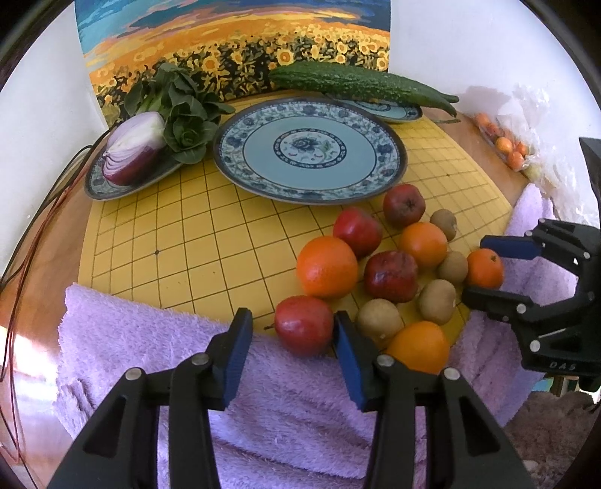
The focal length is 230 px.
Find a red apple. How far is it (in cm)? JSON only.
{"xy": [303, 324], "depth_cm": 9.9}
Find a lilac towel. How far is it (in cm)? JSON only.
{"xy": [286, 414], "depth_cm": 9.7}
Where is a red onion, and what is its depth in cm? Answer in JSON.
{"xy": [133, 149], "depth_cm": 14.4}
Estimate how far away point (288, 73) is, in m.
0.21
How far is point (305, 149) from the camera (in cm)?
19.3
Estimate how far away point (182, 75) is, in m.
0.16
